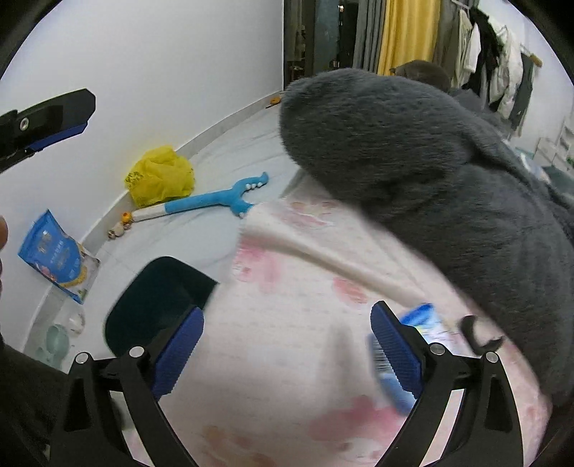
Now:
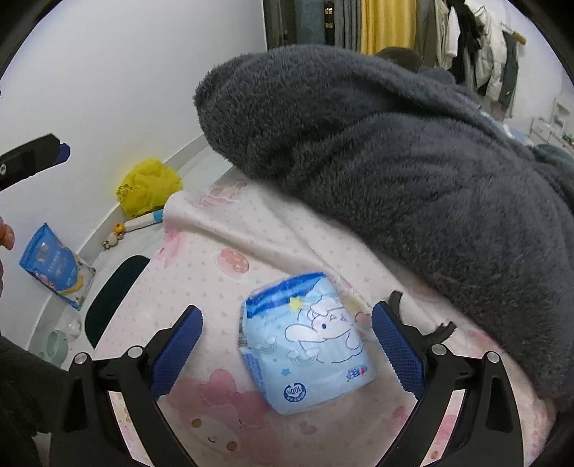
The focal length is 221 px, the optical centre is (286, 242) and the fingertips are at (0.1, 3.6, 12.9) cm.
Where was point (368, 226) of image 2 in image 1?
[450, 261]
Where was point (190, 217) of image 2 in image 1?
[291, 240]
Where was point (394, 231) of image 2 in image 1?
[470, 269]
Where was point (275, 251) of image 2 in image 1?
[392, 284]
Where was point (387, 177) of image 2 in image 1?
[473, 226]
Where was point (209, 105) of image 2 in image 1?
[312, 116]
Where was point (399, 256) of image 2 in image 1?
[467, 286]
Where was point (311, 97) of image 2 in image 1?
[431, 145]
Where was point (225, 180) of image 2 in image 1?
[301, 193]
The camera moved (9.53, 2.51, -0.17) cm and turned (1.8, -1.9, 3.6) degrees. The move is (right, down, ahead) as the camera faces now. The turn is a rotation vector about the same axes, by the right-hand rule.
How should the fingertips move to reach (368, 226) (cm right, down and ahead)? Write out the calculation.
Same point in image 1: (450, 261)
Lens distortion: too large to triangulate
Depth by eye ≈ 15.6 cm
Right of the camera ≈ 6.1 cm
Down from the camera ≈ -1.2 cm
From the fingertips = (right, down, depth) - fingertips = (6.1, -1.2, 15.6) - (0.1, 3.6, 12.9) = (6.0, -4.8, 2.7) cm
Between the fingers? no
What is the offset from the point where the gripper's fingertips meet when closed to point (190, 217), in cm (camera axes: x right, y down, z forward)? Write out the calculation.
Same point in image 1: (291, 240)
Lens distortion: small
Corrected for the turn = (291, 240) rotated by (-1.8, 1.9, -3.6) degrees = (298, 246)
Disparity in x = 298 - 190 = 108 px
Pixels from centre = 298 - 286 = 12 px
Depth = (focal length · move right - pixels from centre · move ahead) / disparity = (221 · 9.53 - 12 · (-0.17)) / 108 = (2106.13 - (-2.04)) / 108 = 2108.17 / 108 = 19.5 cm
Right of the camera ≈ -9.1 cm
Down from the camera ≈ -2.3 cm
From the fingertips = (right, down, depth) - fingertips = (-9.1, -2.3, 19.5) - (0.1, 3.6, 12.9) = (-9.2, -5.9, 6.6) cm
Between the fingers? no
